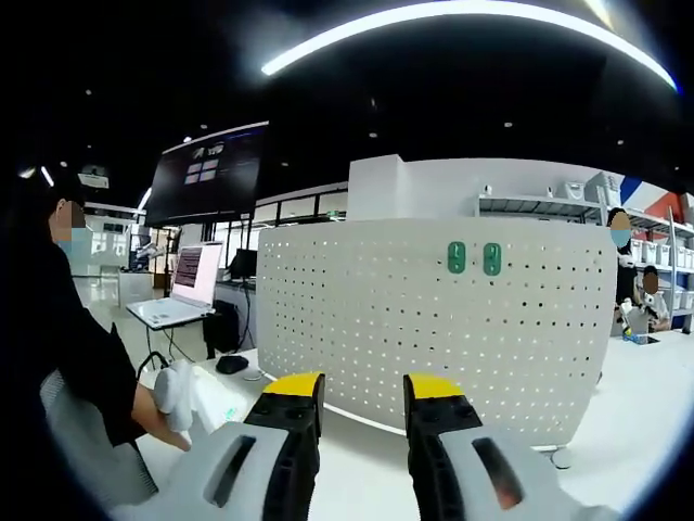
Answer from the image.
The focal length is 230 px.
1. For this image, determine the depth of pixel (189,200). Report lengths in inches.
It's roughly 25.0 inches from the lens.
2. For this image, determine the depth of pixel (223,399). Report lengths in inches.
It's roughly 5.5 inches from the lens.
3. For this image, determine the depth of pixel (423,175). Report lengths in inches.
It's roughly 110.8 inches from the lens.
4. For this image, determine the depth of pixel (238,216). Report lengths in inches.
It's roughly 24.3 inches from the lens.
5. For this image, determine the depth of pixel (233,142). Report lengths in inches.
It's roughly 24.9 inches from the lens.
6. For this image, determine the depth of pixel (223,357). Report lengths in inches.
It's roughly 20.2 inches from the lens.
